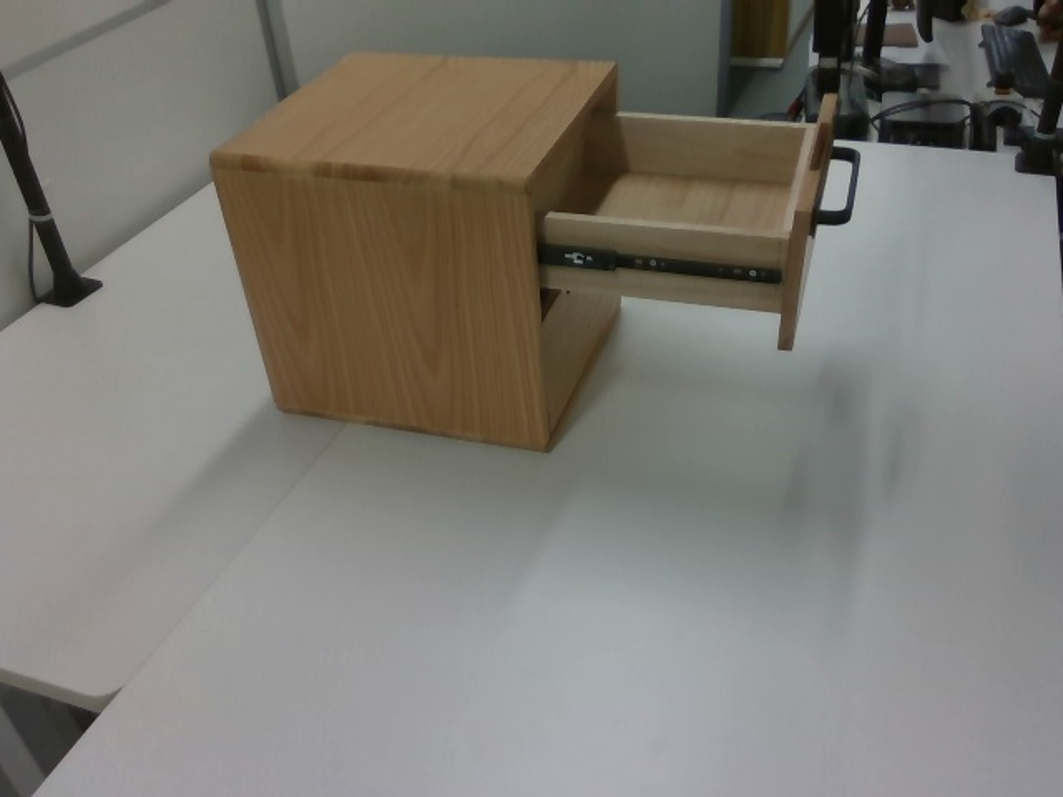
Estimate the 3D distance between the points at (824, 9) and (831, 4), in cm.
0.7
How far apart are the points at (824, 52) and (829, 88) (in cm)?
4.7
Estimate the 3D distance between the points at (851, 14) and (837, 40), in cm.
4.2
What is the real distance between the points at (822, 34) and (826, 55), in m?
0.022
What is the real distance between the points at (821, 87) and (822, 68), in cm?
1.9
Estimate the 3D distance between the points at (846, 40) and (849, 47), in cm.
0.8
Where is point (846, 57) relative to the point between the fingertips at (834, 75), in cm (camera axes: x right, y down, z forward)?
2.1, -2.8, 2.7
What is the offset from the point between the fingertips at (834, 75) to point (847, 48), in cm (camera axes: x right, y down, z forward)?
2.1, -3.5, 2.2
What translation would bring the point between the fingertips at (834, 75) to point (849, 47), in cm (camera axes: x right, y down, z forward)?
2.2, -3.6, 2.0
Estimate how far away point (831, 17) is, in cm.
95.8
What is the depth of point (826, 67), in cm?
100.1
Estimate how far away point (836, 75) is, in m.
1.007
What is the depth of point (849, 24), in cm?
98.3
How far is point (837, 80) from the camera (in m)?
1.009
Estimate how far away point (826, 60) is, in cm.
99.6
